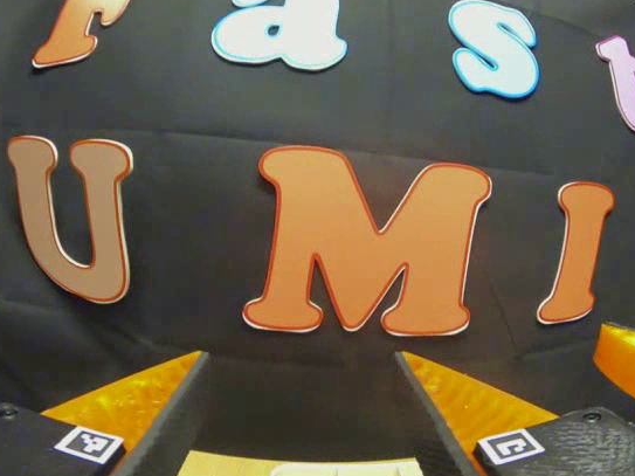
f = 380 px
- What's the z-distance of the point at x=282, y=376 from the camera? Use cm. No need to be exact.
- 59 centimeters
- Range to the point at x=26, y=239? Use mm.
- 523 millimeters
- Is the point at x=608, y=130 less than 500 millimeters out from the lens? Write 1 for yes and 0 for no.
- 0
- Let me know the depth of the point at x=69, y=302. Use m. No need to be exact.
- 0.56 meters
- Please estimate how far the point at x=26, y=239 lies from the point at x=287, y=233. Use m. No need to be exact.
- 0.47 meters
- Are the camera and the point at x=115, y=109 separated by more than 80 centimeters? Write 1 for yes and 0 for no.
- 0
